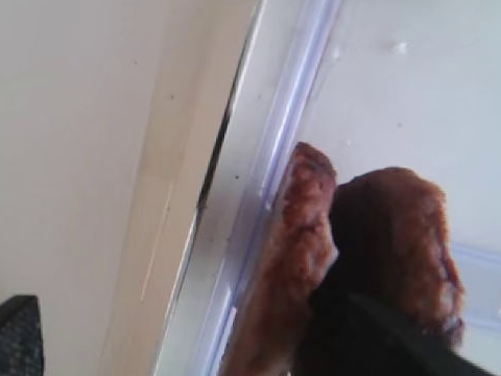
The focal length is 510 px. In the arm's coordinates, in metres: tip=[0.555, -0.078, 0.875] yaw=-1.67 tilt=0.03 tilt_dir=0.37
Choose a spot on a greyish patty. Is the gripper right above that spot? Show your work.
Greyish patty: pixel (278, 291)
Going straight down, the gripper lands at: (191, 212)
Error right in the image ≈ 0.020 m
Error up in the image ≈ 0.010 m, ignoring height (the point only appears below the landing spot because of the viewpoint)
Image right, in the arm's axes = (cos(yaw), sin(yaw)) = (cos(-1.67), sin(-1.67)) = (-0.099, -0.995)
Image up, in the arm's axes = (-sin(yaw), cos(yaw)) = (0.995, -0.099)
Move = error right × image right + error up × image up = 0.020 × (-0.099, -0.995) + 0.010 × (0.995, -0.099) = (0.008, -0.021) m
Target = tip + move = (0.555, -0.078) + (0.008, -0.021) = (0.563, -0.099) m
Length of the move = √(0.008² + (-0.021)²) = 0.022 m
Lined up (within 0.02 m)? 0.022 ≥ 0.02, so no
